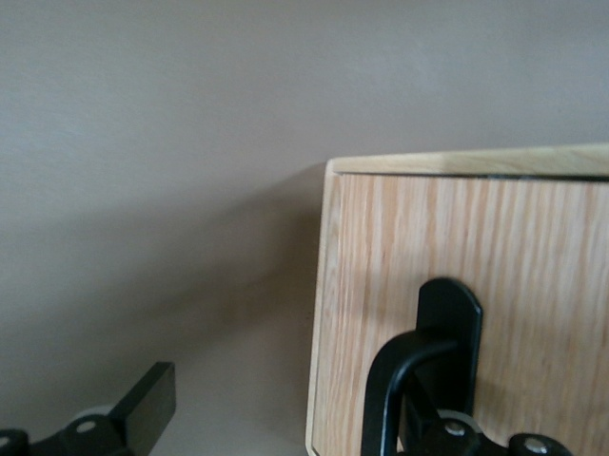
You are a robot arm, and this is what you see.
the handle at pixel (385, 389) or the point at (353, 166) farther away = the point at (353, 166)
measured depth of the point at (474, 380) = 21.3 cm
camera-to-point at (324, 75) distance = 38.5 cm
